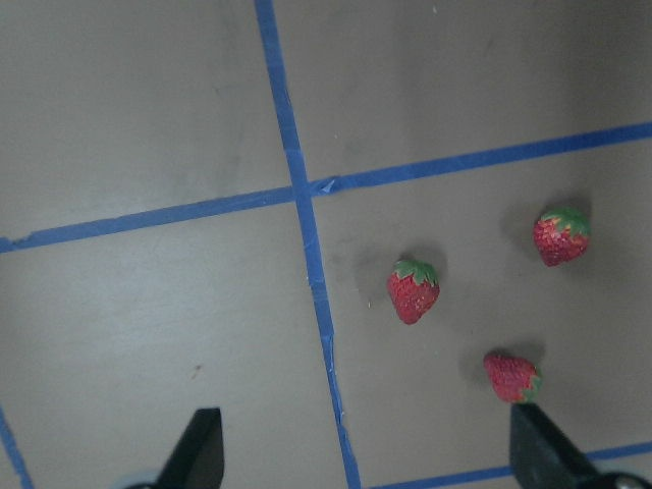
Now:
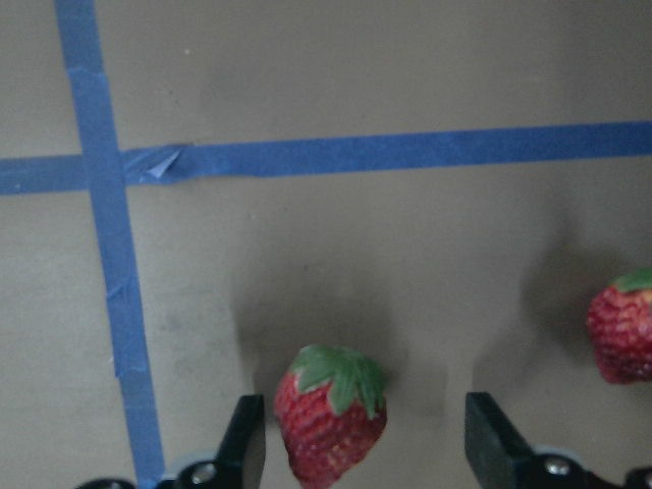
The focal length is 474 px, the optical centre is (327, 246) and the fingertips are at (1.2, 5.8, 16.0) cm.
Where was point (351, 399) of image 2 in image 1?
[423, 278]
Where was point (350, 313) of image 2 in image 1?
[417, 244]
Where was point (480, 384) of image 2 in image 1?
[483, 273]
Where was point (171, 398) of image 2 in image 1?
[335, 294]
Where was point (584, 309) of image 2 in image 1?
[531, 231]
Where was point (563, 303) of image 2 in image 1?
[521, 229]
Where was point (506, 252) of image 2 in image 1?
[490, 208]
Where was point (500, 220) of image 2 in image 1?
[485, 193]
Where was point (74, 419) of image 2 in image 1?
[290, 307]
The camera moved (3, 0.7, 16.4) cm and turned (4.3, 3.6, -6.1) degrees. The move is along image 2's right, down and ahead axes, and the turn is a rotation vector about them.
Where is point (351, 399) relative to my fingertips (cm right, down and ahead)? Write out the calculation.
Match in image 1: (423, 278)
Lens distortion: small
Corrected for the turn = (423, 278) rotated by (-4.3, -3.6, 6.1) degrees = (387, 322)
Disparity in y = 322 - 399 = -77 px
Pixels from centre = 322 - 246 = 76 px
Depth = (focal length * move down - pixels from centre * move ahead) / disparity = (474 * 0.7 - 76 * 16.4) / (-77) = (331.8 - 1246.4) / (-77) = -914.6 / (-77) = 11.9 cm
Right of the camera = (x - centre x) * depth / focal length = (351 - 327) * 11.9 / 474 = 0.6 cm
Down from the camera = (y - centre y) * depth / focal length = (399 - 246) * 11.9 / 474 = 3.8 cm
Offset = (right, down, depth) - fingertips = (0.6, 3.8, 11.9) - (1.2, 5.8, 16.0) = (-0.6, -2.0, -4.1) cm
Between the fingers? no
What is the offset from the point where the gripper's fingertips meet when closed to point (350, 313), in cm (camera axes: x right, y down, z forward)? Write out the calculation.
Match in image 1: (417, 244)
Lens distortion: small, but the shift is too small to rely on once the turn is undone
Depth by eye ~ 14.7 cm
Right of the camera = (x - centre x) * depth / focal length = (350 - 327) * 14.7 / 474 = 0.7 cm
Down from the camera = (y - centre y) * depth / focal length = (313 - 246) * 14.7 / 474 = 2.1 cm
Offset = (right, down, depth) - fingertips = (0.7, 2.1, 14.7) - (1.2, 5.8, 16.0) = (-0.5, -3.7, -1.3) cm
Between the fingers? no
